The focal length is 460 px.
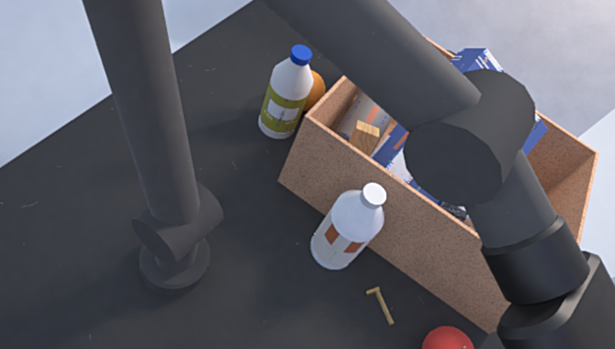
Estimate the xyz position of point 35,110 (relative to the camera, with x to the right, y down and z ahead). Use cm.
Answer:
(-95.2, -22.6, 165.2)

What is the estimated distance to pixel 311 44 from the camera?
0.879 feet

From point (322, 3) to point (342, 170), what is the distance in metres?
0.394

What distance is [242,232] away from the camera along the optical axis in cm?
67.1

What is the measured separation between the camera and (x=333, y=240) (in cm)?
61.4

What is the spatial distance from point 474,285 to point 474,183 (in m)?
0.408

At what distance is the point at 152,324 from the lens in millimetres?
579

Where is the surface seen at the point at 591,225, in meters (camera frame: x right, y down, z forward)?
(1.343, 0.242, 2.086)

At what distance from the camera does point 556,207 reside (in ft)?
2.386

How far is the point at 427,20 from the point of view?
3.566 feet

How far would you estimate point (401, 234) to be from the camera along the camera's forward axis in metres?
0.646

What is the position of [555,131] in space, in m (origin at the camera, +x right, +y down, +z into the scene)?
(0.413, -0.072, 0.731)

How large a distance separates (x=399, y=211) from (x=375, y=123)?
0.183 metres

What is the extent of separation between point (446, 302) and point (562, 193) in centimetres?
27.4

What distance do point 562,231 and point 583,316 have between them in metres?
0.050

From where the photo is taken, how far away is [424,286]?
27.54 inches

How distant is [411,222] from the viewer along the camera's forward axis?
616 millimetres
